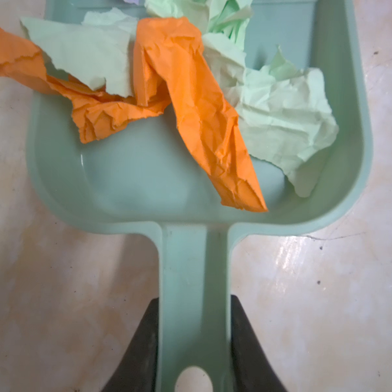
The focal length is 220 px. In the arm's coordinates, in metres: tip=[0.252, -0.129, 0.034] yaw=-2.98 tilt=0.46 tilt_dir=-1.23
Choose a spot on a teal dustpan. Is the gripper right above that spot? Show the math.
Teal dustpan: at (131, 176)
Spot straight below the gripper: (187, 314)
Offset right in the picture ~ -0.032 m
Offset up in the picture ~ 0.056 m
Picture right, in the arm's axes = (cos(yaw), sin(yaw)) = (cos(-2.98), sin(-2.98)) = (-0.987, -0.161)
Picture up, in the arm's axes = (-sin(yaw), cos(yaw)) = (0.161, -0.987)
Move = offset right * picture right + offset up * picture up = -0.032 * (-0.987, -0.161) + 0.056 * (0.161, -0.987) = (0.041, -0.050) m
New position = tip + move = (0.252, -0.129) + (0.041, -0.050) = (0.293, -0.179) m
Length of the move = sqrt(0.041**2 + (-0.050)**2) = 0.065 m
Lined up (within 0.02 m)? 0.065 >= 0.02, so no
